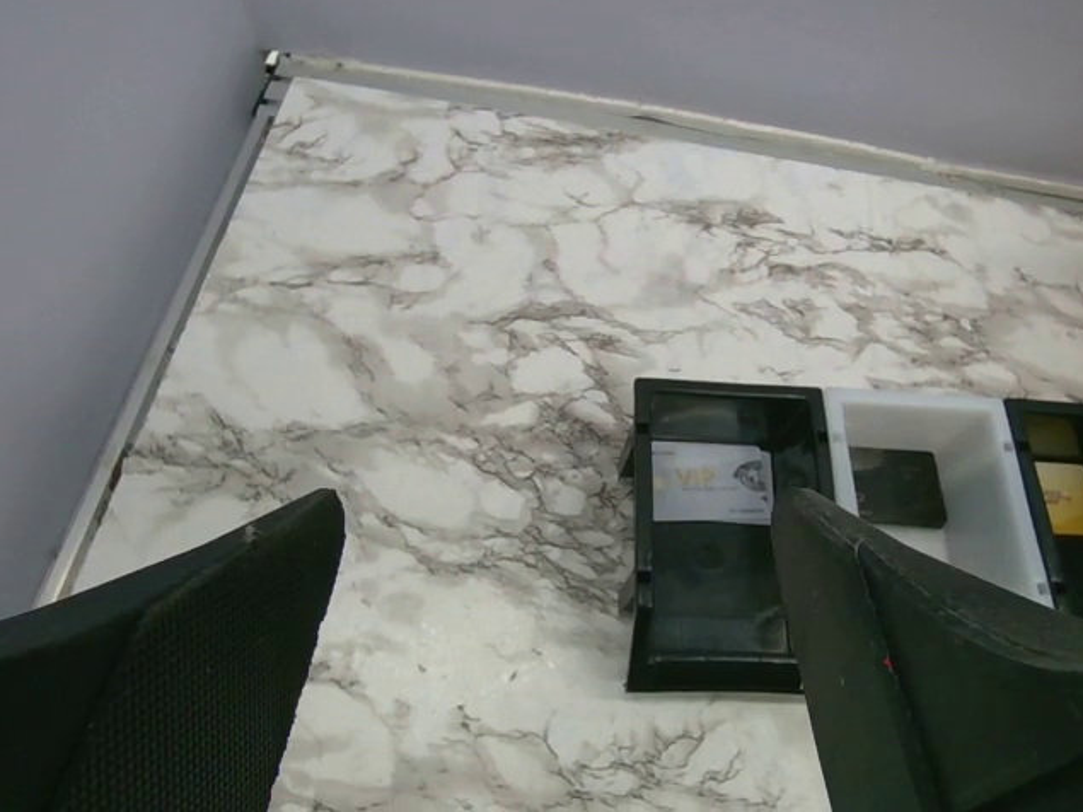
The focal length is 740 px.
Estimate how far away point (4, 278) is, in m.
0.416
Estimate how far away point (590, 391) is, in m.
0.537
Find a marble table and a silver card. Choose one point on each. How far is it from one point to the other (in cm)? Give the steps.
Marble table: at (445, 301), depth ≈ 55.7 cm
Silver card: at (706, 485), depth ≈ 50.9 cm
Offset in the image plane ≈ 23.2 cm
Depth offset = 55.7 - 50.9 = 4.8 cm
Straight-line distance = sqrt(offset in the image plane^2 + depth offset^2) = sqrt(23.2^2 + 4.8^2) = 23.7 cm
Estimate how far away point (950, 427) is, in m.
0.493
